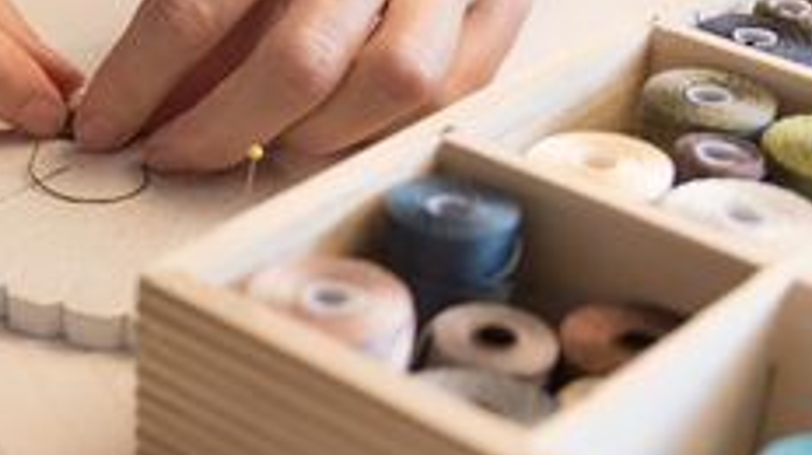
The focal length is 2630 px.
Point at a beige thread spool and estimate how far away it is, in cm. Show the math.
Pixel: (344, 302)
Edges: (257, 271), (414, 330)
Apparent size = √((414 − 257)² + (330 − 271)²) = 168 px
Physical size ≈ 4.7 cm
Distance from the camera = focal length × physical size ÷ apparent size = 2630 × 4.7 ÷ 168 = 73.6 cm
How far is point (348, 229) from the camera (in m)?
0.776
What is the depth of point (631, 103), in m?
0.873
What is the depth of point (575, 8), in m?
1.054
